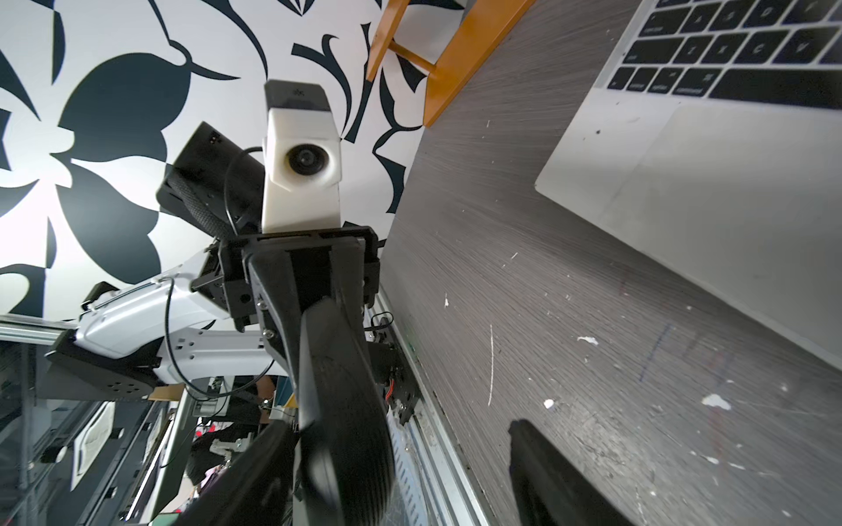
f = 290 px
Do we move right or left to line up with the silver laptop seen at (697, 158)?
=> right
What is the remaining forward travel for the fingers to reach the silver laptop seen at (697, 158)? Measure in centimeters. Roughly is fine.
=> 13
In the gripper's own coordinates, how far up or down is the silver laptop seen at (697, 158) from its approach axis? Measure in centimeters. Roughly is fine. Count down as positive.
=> -6
